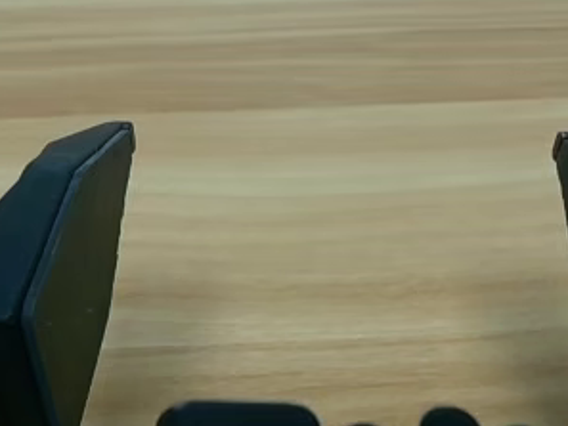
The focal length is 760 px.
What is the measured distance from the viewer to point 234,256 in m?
0.175

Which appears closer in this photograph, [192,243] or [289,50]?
[192,243]

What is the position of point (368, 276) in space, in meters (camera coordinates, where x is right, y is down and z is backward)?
(0.019, 0.014, -0.169)

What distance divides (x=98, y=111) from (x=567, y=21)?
0.505 feet

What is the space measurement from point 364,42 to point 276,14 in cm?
3.5

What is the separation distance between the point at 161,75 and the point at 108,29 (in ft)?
0.121

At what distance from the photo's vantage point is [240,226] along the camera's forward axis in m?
0.182

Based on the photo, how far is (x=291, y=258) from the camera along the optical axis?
174 mm

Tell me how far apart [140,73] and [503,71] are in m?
0.112

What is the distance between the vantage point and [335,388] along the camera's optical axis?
5.88 inches

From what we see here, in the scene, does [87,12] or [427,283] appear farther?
[87,12]

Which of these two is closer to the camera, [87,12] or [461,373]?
[461,373]

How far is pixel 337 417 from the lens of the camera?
0.145 meters

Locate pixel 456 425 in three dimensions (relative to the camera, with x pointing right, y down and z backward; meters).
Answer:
(0.014, 0.018, -0.065)

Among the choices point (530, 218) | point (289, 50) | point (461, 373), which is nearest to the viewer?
point (461, 373)

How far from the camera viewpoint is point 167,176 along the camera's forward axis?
0.197 m

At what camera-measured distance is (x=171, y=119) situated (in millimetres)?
214

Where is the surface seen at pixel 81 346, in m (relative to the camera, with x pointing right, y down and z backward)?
(-0.025, 0.016, -0.096)

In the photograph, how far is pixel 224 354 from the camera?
156mm

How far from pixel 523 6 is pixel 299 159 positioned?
11.0cm

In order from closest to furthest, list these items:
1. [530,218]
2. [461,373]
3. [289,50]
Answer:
[461,373], [530,218], [289,50]

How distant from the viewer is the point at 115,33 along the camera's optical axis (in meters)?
0.250

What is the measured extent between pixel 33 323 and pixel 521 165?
0.146 metres
